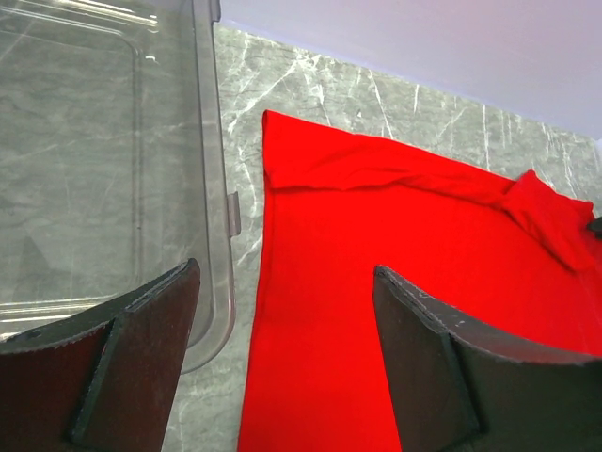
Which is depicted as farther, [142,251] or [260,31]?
[260,31]

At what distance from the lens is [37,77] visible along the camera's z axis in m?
0.348

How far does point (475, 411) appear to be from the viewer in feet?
0.210

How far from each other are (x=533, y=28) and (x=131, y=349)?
0.650 m

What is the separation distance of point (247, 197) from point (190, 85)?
0.483 ft

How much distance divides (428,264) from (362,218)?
10.4cm

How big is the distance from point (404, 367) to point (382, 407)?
0.304 meters

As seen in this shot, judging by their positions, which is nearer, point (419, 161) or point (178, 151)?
point (178, 151)

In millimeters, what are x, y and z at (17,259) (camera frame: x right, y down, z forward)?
(-226, 25, 291)

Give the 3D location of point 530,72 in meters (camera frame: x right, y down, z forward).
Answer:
(0.381, -0.256, 0.600)

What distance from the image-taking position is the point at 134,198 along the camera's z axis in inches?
13.60

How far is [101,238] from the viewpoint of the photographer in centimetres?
32.1

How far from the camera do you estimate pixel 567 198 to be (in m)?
0.634

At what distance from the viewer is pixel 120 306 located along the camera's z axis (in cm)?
9.6

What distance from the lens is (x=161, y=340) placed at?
0.111 meters

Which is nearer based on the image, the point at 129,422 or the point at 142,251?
the point at 129,422

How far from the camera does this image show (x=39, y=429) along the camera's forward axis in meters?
0.064
